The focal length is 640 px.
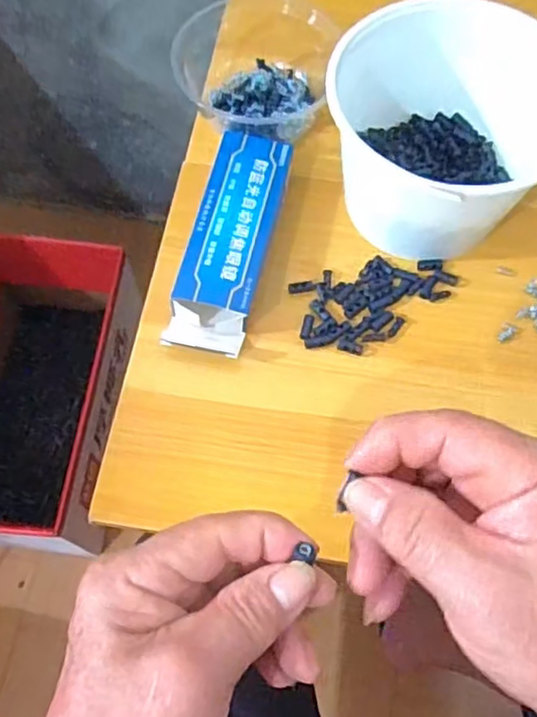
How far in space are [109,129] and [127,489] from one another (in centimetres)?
69.0

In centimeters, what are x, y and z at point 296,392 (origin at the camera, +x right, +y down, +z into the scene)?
(2.0, 2.4, 45.1)

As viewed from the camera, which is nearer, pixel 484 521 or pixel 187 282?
pixel 484 521

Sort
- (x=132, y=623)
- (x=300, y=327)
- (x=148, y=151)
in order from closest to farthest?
(x=132, y=623) → (x=300, y=327) → (x=148, y=151)

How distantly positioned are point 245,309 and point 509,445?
25.5 cm

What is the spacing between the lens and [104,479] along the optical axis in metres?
0.423

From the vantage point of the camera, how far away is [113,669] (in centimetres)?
20.7

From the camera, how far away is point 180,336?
1.497ft

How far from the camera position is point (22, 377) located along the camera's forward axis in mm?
914

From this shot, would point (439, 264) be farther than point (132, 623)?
Yes

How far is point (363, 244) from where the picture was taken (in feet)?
1.626

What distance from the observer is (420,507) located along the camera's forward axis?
0.225 meters

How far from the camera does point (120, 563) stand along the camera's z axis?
0.748 ft

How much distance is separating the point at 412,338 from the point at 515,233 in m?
0.127

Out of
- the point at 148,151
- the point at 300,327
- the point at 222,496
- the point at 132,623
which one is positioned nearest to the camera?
the point at 132,623

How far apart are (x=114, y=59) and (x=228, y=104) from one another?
380 millimetres

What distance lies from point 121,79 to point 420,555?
821mm

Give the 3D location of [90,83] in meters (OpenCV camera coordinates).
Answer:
(-0.244, -0.379, 0.881)

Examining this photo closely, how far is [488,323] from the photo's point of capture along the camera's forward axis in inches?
18.50

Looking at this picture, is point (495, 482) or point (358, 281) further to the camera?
point (358, 281)

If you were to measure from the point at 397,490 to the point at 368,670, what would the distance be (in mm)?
712

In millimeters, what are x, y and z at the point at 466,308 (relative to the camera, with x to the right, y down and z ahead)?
(147, -37, 476)

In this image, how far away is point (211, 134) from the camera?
534mm
